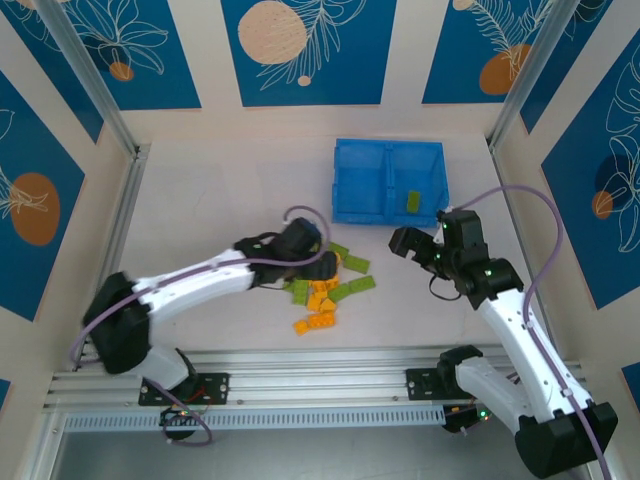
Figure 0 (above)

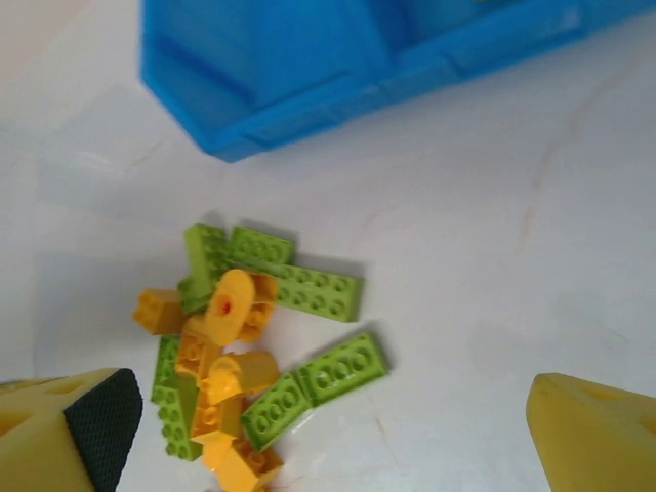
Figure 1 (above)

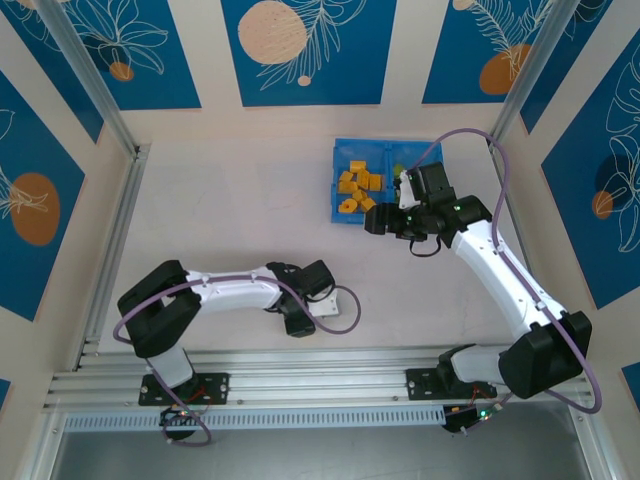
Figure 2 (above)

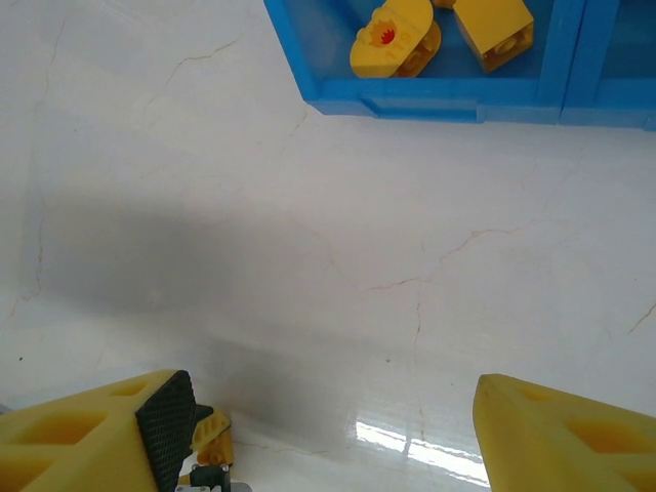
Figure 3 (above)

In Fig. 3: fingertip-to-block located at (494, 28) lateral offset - right: 3.8 in
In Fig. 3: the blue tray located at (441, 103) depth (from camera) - 9.2 in
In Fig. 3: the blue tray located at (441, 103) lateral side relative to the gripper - right
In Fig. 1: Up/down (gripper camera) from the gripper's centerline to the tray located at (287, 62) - up
